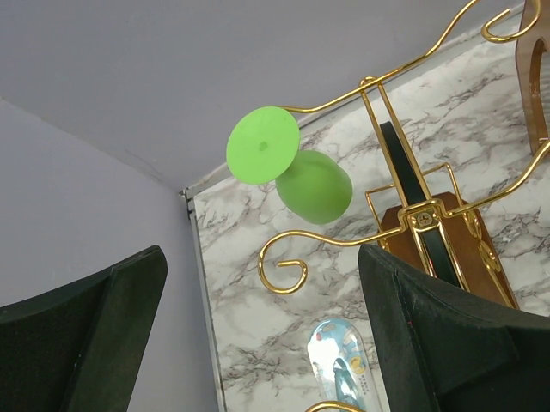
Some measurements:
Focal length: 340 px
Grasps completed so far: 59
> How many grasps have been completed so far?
59 grasps have been completed so far.
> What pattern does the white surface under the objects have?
It has a marble pattern with grey veins.
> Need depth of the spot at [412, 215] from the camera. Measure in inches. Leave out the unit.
8.1
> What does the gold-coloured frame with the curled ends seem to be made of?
It seems to be made of metal wire.
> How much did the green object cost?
I can't tell its price from the photo.
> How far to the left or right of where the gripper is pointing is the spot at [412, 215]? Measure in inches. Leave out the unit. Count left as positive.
-3.5
